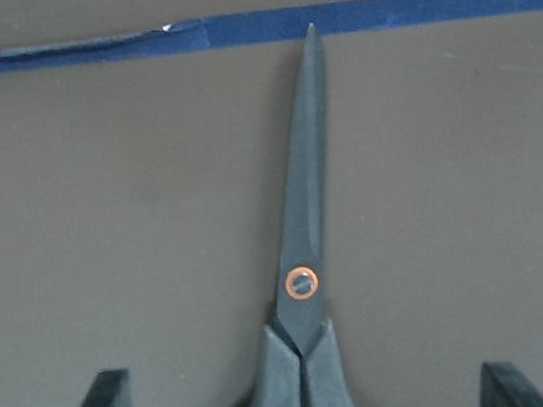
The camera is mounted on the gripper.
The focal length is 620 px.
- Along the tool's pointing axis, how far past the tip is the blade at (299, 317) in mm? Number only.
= 42
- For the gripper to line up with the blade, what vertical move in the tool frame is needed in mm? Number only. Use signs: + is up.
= 2
